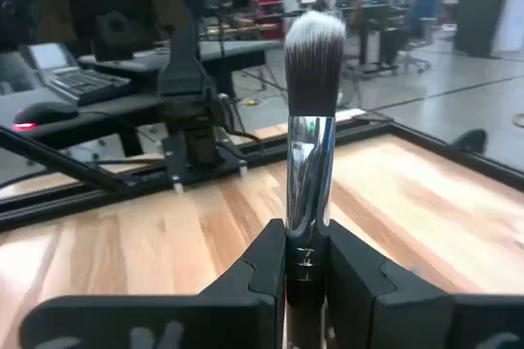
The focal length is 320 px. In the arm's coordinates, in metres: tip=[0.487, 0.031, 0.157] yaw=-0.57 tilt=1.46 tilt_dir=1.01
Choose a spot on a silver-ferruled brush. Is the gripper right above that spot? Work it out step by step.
Silver-ferruled brush: pixel (311, 108)
Spot straight below the gripper: below the image
Error right in the image: about 0.002 m
Error up in the image: about -0.009 m, ignoring height (the point only appears above the landing spot because of the viewpoint)
Image right, in the arm's axes = (cos(yaw), sin(yaw)) = (cos(-0.57), sin(-0.57)) = (0.842, -0.540)
Image up, in the arm's axes = (-sin(yaw), cos(yaw)) = (0.540, 0.842)
Move = error right * image right + error up * image up = 0.002 * (0.842, -0.540) + (-0.009) * (0.540, 0.842) = (-0.003, -0.009) m
Goal = tip + move = (0.487, 0.031) + (-0.003, -0.009) = (0.484, 0.022) m
Distance to move = sqrt((-0.003)^2 + (-0.009)^2) = 0.009 m
Lined up (within 0.02 m)? 0.009 < 0.02, so yes
